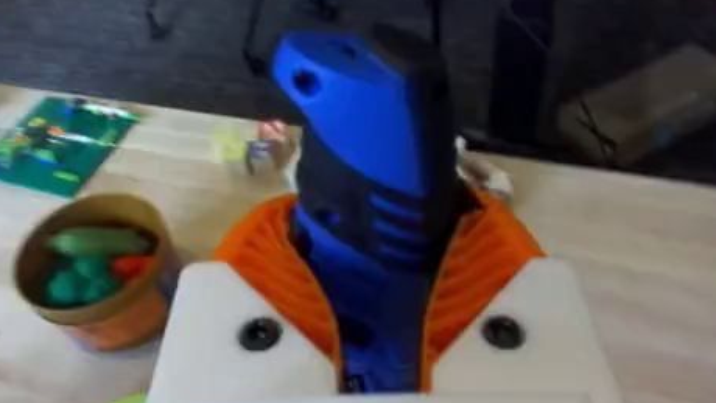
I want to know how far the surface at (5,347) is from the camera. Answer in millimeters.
approximately 583mm
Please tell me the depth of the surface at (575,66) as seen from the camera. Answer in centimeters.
approximately 220.6cm
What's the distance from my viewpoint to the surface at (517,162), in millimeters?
approximately 725mm
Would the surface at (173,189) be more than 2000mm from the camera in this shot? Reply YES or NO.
NO
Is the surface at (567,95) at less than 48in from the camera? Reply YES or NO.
NO
